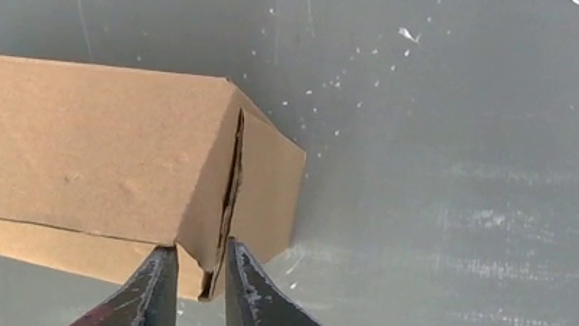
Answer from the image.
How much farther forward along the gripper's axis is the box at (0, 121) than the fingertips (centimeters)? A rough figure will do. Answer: 5
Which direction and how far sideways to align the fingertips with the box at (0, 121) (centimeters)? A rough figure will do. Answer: 6 to the left
